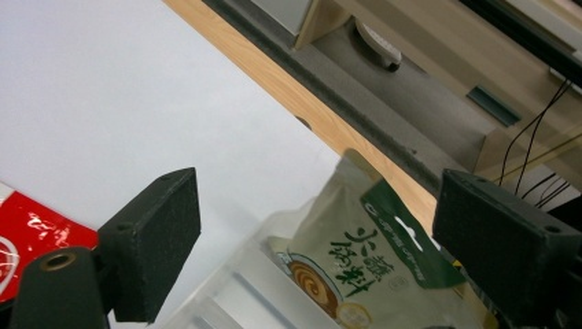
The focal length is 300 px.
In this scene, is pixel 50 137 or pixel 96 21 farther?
pixel 96 21

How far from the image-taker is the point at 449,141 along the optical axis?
1.595 m

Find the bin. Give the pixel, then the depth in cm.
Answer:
[227,302], 26.8 cm

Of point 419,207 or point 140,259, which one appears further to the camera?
point 419,207

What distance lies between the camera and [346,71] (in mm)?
1623

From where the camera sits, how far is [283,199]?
13.62 inches

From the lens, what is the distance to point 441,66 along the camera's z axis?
121.9cm

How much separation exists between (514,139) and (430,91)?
0.707 m

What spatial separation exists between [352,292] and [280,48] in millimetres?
1476

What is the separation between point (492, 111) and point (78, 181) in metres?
1.384

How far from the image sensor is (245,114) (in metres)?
0.395

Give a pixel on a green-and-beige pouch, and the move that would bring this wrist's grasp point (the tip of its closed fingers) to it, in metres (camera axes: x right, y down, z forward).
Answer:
(357, 263), offset (0.045, 0.073, 0.124)

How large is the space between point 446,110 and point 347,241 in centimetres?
179.0

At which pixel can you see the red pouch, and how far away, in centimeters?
[26, 232], 24.1 centimeters

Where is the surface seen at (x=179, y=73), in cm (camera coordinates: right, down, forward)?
(-14.8, -12.1, 39.5)

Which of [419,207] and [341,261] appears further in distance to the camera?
[419,207]

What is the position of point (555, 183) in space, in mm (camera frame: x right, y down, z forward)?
(1146, 82, 1279)

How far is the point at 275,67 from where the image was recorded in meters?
0.499

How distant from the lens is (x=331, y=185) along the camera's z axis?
0.236 meters

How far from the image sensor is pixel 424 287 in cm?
19.8
